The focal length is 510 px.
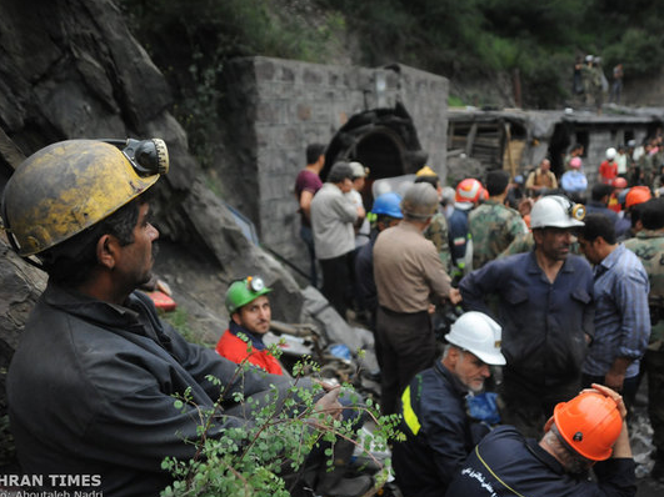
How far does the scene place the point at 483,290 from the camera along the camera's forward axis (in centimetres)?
381

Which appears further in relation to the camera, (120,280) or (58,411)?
(120,280)

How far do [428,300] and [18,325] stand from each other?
2925 millimetres

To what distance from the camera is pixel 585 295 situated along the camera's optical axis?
3.45 metres

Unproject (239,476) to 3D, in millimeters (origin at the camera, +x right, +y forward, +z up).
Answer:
(-220, 1225, -545)

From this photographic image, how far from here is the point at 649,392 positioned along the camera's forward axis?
4.23 m

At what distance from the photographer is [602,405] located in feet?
7.31

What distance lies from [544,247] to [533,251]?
0.14m

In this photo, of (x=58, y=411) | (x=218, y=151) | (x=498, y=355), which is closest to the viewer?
(x=58, y=411)

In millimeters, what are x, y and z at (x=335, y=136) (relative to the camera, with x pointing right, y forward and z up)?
(67, 8620, 1884)

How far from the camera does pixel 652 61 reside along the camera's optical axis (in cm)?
3097

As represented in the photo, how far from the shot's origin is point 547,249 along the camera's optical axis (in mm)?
3491

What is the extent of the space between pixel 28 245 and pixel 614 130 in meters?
22.4

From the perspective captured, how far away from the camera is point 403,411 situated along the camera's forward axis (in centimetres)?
286

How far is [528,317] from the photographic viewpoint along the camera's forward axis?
11.5 ft

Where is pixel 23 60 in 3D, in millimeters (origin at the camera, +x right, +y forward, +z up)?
(-2418, 4117, 1475)

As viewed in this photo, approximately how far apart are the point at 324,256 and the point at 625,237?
12.9 feet

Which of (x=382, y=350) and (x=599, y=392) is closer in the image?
(x=599, y=392)

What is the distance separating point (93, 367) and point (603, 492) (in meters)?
2.17

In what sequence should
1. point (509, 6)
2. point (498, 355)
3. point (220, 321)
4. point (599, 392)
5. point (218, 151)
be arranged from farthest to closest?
point (509, 6)
point (218, 151)
point (220, 321)
point (498, 355)
point (599, 392)

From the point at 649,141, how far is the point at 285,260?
18.7 metres

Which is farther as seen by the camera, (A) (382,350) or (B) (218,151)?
(B) (218,151)

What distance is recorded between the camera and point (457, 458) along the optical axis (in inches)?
102
